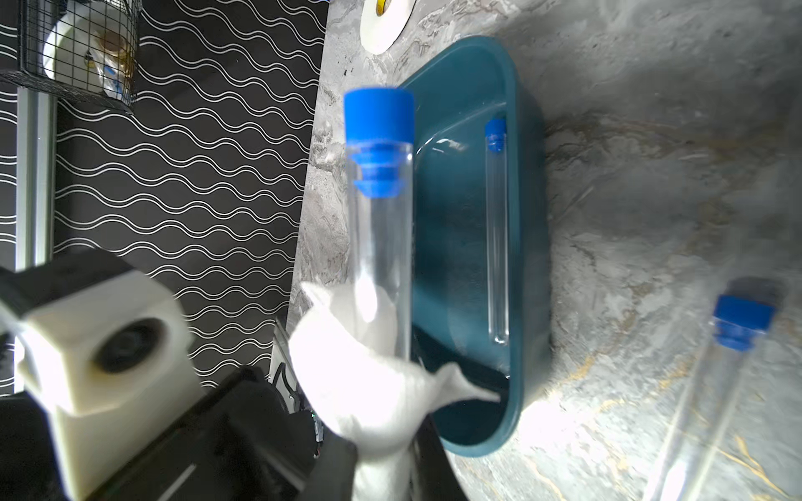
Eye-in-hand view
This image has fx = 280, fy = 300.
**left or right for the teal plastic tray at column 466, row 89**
right

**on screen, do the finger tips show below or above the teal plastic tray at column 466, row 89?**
below

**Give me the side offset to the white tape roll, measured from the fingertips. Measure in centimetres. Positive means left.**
1.5

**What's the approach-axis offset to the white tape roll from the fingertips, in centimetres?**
39.4

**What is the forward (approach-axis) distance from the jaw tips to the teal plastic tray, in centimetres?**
18.5

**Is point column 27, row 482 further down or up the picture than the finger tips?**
down

